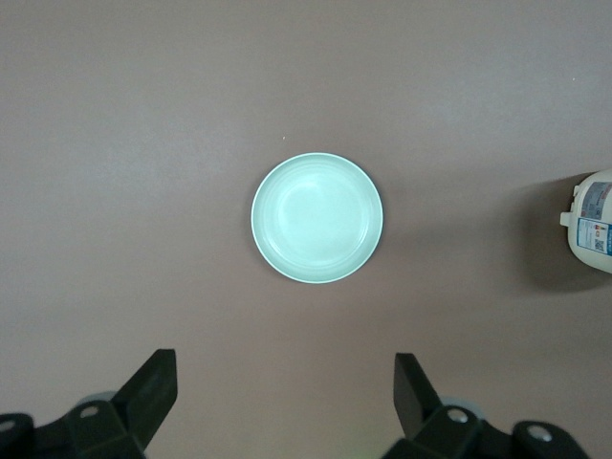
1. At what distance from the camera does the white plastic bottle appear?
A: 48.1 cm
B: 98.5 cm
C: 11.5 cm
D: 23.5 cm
A
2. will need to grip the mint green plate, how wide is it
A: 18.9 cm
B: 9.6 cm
A
